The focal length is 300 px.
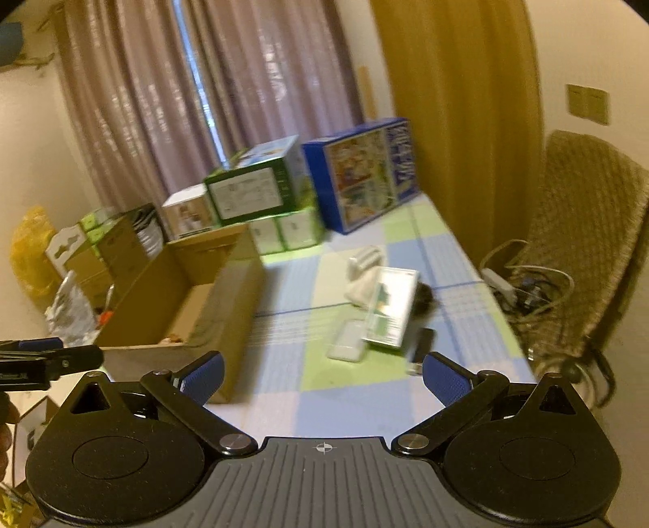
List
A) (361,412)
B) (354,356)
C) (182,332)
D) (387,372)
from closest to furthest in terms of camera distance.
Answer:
(361,412), (387,372), (354,356), (182,332)

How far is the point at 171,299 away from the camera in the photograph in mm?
614

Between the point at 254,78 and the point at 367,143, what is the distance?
110.7cm

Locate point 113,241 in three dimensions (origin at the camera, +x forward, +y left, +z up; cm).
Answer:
(122.3, 102.9, 19.6)

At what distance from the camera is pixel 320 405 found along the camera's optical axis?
37.3 cm

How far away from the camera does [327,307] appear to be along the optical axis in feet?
1.74

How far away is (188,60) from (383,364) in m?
1.74

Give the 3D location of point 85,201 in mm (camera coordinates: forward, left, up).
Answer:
(1630, 1703, 572)

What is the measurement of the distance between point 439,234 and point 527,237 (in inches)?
22.87

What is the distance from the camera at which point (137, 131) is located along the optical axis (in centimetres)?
140.3

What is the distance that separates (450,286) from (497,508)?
19.72 inches

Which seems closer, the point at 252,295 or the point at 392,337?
the point at 392,337

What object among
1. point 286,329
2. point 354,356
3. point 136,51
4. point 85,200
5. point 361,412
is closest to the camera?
point 361,412

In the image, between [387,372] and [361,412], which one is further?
[387,372]

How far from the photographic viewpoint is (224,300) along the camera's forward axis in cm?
44.5

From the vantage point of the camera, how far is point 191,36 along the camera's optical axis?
111.0cm

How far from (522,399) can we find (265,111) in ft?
5.57

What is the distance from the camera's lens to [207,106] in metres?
1.37

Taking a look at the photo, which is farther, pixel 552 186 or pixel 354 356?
pixel 552 186

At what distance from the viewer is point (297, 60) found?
128.3 centimetres

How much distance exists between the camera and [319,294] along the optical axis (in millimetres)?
566

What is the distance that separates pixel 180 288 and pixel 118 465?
0.68m

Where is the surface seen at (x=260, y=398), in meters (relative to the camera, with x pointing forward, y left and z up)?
(0.401, 0.089, -0.166)
